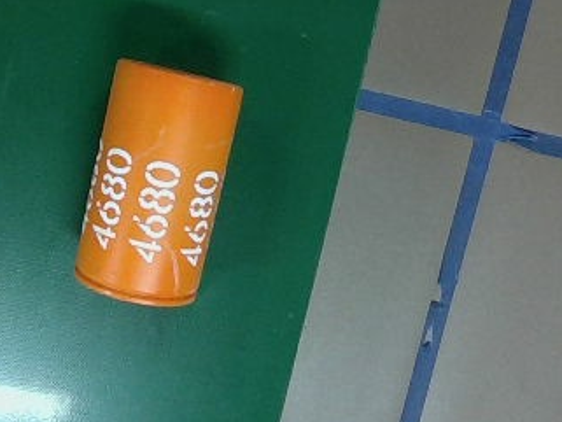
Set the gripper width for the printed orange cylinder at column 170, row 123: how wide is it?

I'd say 4.4 centimetres.

